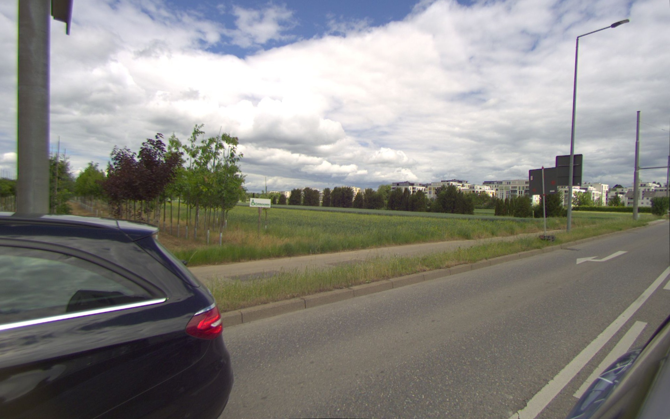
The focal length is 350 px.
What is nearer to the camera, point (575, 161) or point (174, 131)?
point (575, 161)

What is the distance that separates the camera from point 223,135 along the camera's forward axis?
17.3 m

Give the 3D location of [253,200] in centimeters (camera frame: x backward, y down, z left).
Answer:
(-1837, -28, 408)

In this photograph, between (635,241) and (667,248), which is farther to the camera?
(635,241)

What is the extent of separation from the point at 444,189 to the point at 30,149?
6475 centimetres

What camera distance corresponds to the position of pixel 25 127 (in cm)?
412

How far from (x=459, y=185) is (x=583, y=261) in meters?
55.9

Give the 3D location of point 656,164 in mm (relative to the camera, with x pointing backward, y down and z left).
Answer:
(-33445, -3802, -31523)

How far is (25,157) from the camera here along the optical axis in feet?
13.5

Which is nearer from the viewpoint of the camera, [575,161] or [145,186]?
[145,186]

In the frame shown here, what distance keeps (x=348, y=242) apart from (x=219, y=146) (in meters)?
7.64

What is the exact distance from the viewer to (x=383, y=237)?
18.3 meters

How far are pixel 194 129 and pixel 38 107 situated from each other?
16.5 meters

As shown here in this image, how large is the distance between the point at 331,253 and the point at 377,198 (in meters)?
63.8

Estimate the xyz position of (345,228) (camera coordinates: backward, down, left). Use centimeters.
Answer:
(-2331, 148, -99)

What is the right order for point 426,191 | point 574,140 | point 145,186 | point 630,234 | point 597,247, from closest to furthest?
1. point 597,247
2. point 145,186
3. point 574,140
4. point 630,234
5. point 426,191

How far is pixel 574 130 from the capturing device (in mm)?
17940

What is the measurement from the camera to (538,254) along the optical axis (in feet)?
35.8

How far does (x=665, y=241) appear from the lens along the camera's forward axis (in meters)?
15.4

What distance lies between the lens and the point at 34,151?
4.15m

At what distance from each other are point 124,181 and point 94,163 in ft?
116

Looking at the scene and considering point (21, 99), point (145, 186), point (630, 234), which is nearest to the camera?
point (21, 99)

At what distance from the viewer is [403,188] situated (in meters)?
73.5
